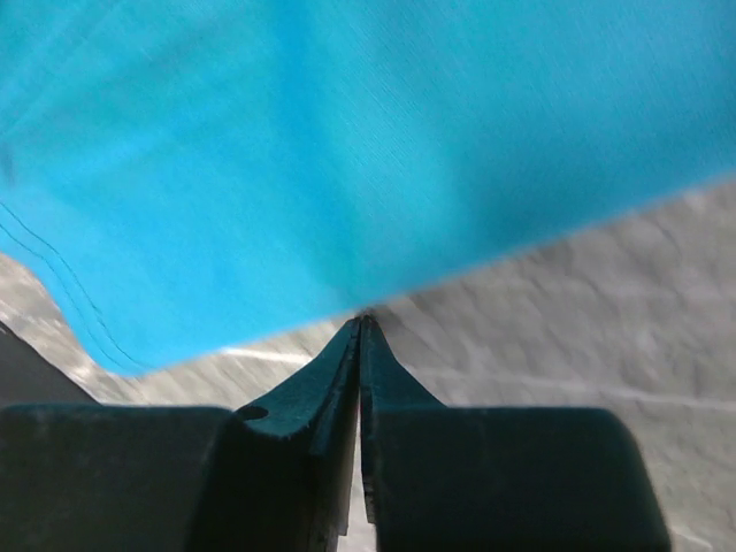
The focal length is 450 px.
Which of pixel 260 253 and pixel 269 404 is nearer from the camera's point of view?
pixel 269 404

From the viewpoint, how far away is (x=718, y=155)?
0.294 feet

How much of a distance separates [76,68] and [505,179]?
11.5cm

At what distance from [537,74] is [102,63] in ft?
0.351

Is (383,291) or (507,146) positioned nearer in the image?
(507,146)

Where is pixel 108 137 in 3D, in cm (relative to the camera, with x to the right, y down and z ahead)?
(-7.8, -4.0, 13.0)

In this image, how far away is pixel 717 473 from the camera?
0.482 feet

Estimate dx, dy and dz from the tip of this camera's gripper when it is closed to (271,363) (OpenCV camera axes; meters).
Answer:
(-0.036, 0.017, 0.030)

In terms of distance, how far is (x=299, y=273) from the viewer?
0.460 ft

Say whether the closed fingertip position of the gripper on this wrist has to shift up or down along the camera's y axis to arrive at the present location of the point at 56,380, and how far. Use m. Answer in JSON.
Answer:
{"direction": "down", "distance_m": 0.040}

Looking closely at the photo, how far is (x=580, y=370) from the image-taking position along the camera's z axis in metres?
0.136

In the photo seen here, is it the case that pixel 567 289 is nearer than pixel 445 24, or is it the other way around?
pixel 445 24

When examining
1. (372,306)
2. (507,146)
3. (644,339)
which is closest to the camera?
(507,146)

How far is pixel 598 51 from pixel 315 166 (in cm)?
6.8

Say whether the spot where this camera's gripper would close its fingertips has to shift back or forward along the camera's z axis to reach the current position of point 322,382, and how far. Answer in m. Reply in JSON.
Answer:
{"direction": "back", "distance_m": 0.057}

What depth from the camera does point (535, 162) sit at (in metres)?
0.102

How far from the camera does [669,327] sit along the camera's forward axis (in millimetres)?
117

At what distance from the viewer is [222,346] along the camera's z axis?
17.6cm

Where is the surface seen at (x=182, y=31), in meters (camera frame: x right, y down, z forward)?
(-0.045, -0.056, 0.104)

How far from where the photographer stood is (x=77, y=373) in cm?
23.5

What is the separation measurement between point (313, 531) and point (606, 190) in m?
0.090

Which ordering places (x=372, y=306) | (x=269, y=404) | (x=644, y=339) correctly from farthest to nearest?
(x=372, y=306) > (x=644, y=339) > (x=269, y=404)

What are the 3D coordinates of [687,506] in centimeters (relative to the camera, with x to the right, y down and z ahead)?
(11.2, 8.4, 16.2)

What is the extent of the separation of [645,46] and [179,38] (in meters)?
0.099

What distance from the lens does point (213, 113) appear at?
0.382 ft

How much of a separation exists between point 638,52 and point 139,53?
112 millimetres

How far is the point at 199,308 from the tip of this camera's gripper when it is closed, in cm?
6.2
